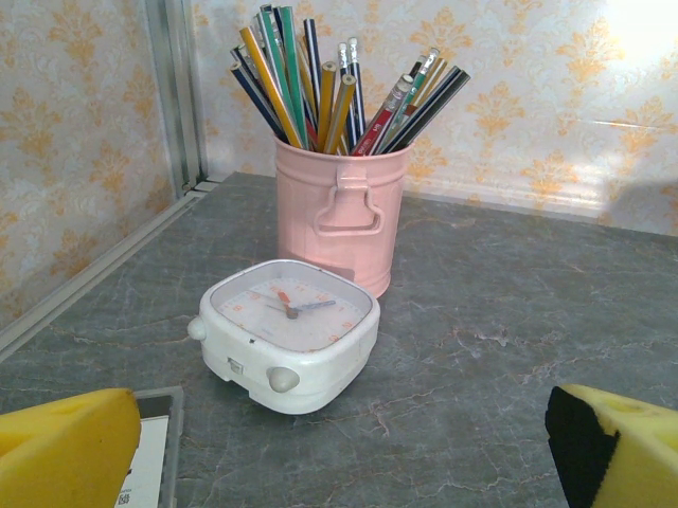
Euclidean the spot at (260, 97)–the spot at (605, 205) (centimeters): 40.5
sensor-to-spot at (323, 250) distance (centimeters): 28.1
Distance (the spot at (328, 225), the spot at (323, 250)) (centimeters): 1.9
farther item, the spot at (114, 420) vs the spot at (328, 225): spot at (328, 225)
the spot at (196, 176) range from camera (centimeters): 53.6
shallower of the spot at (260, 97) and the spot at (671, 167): spot at (260, 97)
